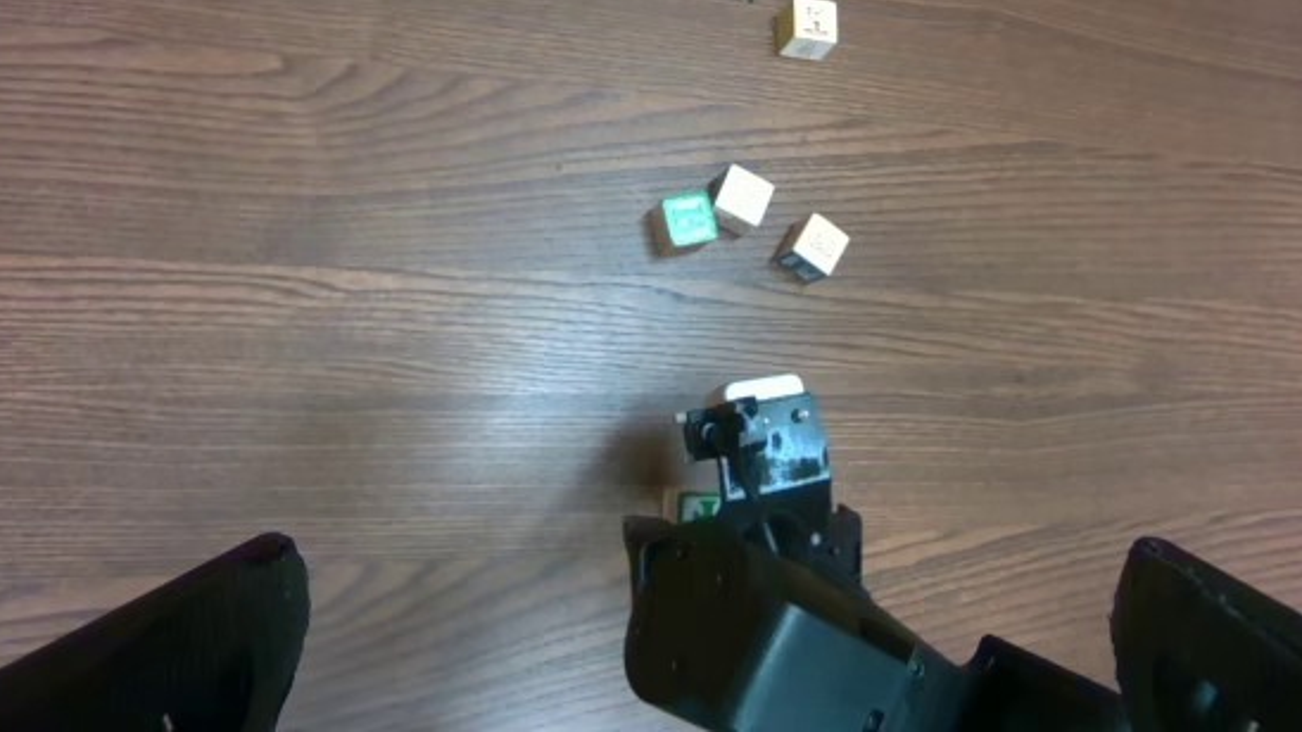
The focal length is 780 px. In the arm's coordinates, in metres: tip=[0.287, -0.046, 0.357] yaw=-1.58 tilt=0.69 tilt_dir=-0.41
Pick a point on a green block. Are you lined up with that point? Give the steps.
Green block: at (687, 212)
Where the gripper would land, going straight down: (498, 464)
Offset right in the image: about 0.100 m
Offset up in the image: about 0.149 m
Image right, in the arm's axes = (cos(yaw), sin(yaw)) = (cos(-1.58), sin(-1.58)) = (-0.009, -1.000)
Image up, in the arm's axes = (-sin(yaw), cos(yaw)) = (1.000, -0.009)
Move = offset right * image right + offset up * image up = 0.100 * (-0.009, -1.000) + 0.149 * (1.000, -0.009) = (0.148, -0.101) m
Goal = tip + move = (0.287, -0.046) + (0.148, -0.101) = (0.435, -0.147) m
Distance to move = sqrt(0.148^2 + (-0.101)^2) = 0.179 m
Lined up (within 0.02 m)? 0.179 >= 0.02, so no
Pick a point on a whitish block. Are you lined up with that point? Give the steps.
Whitish block: at (816, 243)
Where the gripper would land, going straight down: (498, 464)
Offset right in the image: about 0.184 m
Offset up in the image: about 0.138 m
Image right, in the arm's axes = (cos(yaw), sin(yaw)) = (cos(-1.58), sin(-1.58)) = (-0.009, -1.000)
Image up, in the arm's axes = (-sin(yaw), cos(yaw)) = (1.000, -0.009)
Move = offset right * image right + offset up * image up = 0.184 * (-0.009, -1.000) + 0.138 * (1.000, -0.009) = (0.136, -0.185) m
Goal = tip + move = (0.287, -0.046) + (0.136, -0.185) = (0.423, -0.231) m
Distance to move = sqrt(0.136^2 + (-0.185)^2) = 0.230 m
Lined up (within 0.02 m)? 0.230 >= 0.02, so no
